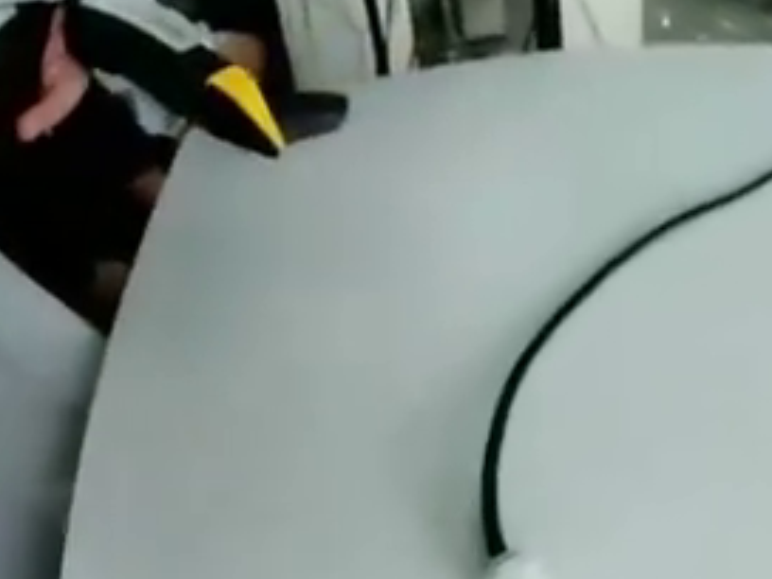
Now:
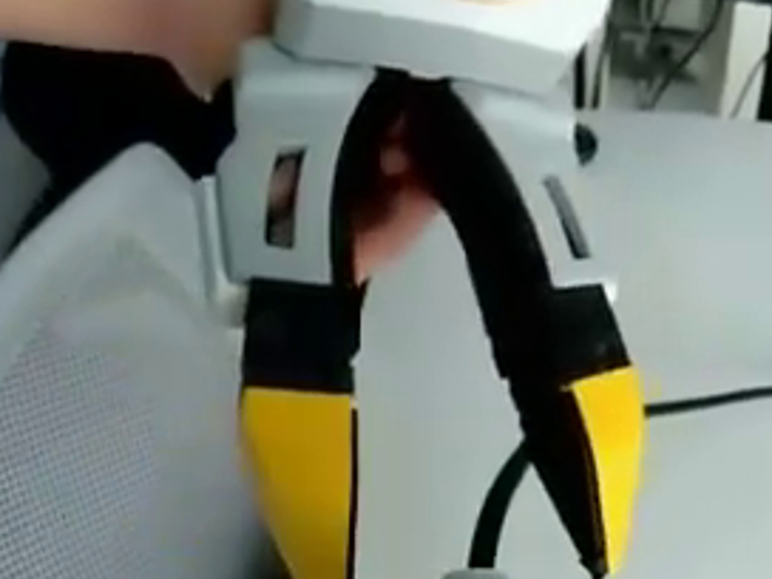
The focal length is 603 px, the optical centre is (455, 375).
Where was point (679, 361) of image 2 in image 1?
[439, 261]
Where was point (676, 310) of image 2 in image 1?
[434, 219]
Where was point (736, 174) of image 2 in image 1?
[508, 100]
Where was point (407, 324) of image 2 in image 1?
[163, 300]
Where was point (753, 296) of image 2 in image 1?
[520, 189]
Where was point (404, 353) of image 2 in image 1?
[159, 325]
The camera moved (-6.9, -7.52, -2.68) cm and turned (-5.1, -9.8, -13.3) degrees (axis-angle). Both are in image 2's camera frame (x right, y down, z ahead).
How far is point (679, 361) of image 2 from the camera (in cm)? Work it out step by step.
Same point in image 1: (439, 261)
Lens distortion: too large to triangulate
Estimated depth ~ 33.5 cm
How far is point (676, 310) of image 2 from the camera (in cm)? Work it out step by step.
Same point in image 1: (434, 219)
Lens distortion: too large to triangulate
Estimated depth ~ 36.0 cm
